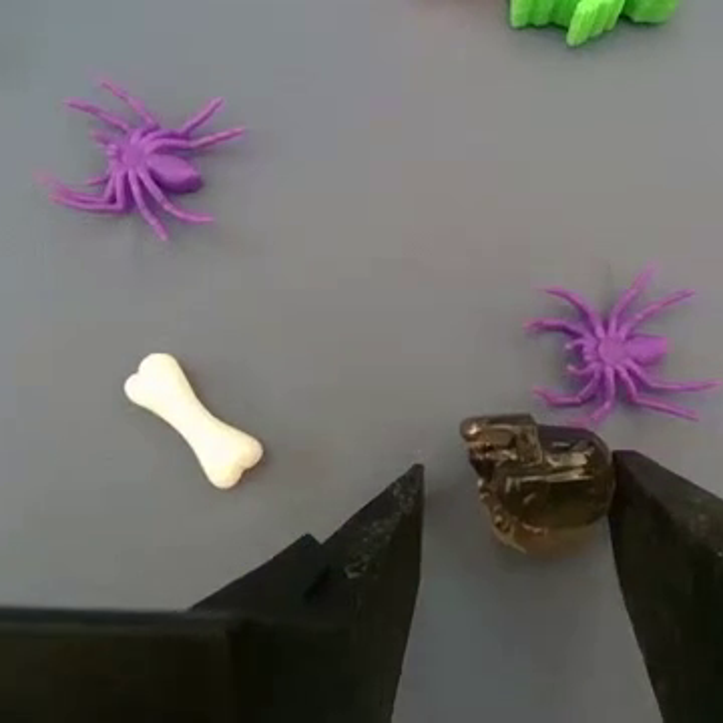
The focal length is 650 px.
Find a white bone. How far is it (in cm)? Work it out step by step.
Pixel: (225, 448)
Edges: (138, 365), (243, 470)
Apparent span = √((243 − 138)² + (470 − 365)²) = 148 px
Real span ≈ 2.4 cm
Distance = focal length × real span ÷ apparent span = 650 × 2.4 ÷ 148 = 10.5 cm
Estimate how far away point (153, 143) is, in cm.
11.5
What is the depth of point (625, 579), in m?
0.09
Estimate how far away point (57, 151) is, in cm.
11.6
